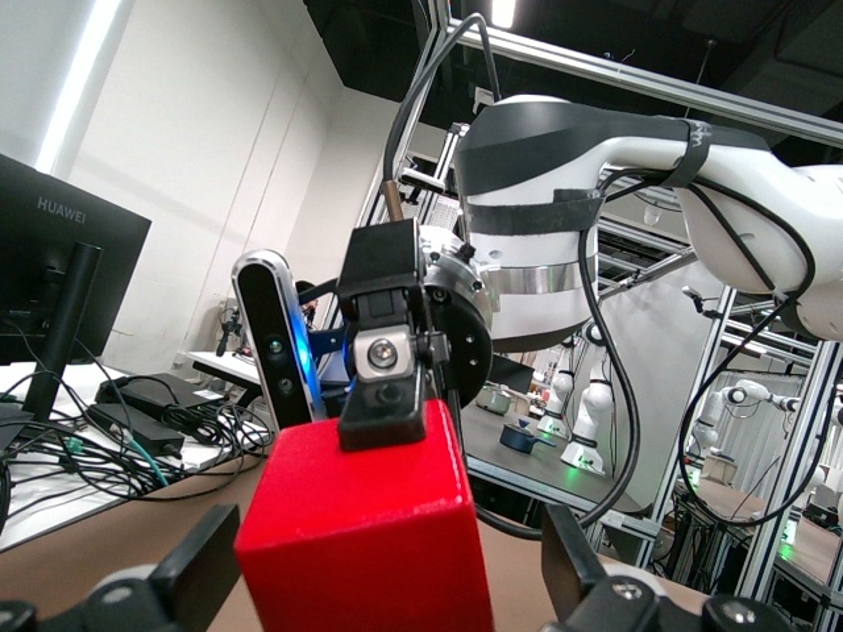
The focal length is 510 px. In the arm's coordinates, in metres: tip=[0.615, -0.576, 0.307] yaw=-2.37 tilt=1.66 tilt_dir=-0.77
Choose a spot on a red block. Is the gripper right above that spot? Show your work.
Red block: at (358, 540)
Spot straight below the gripper: (393, 514)
Error right in the picture: about -0.008 m
Error up in the picture: about -0.055 m
Picture right, in the arm's axes = (cos(yaw), sin(yaw)) = (cos(-2.37), sin(-2.37)) = (-0.717, -0.697)
Picture up, in the arm's axes = (-sin(yaw), cos(yaw)) = (0.697, -0.717)
Move = error right * picture right + error up * picture up = -0.008 * (-0.717, -0.697) + (-0.055) * (0.697, -0.717) = (-0.033, 0.045) m
New position = tip + move = (0.615, -0.576) + (-0.033, 0.045) = (0.582, -0.531) m
Distance to move = sqrt((-0.033)^2 + 0.045^2) = 0.056 m
Lined up (within 0.02 m)? 0.056 >= 0.02, so no
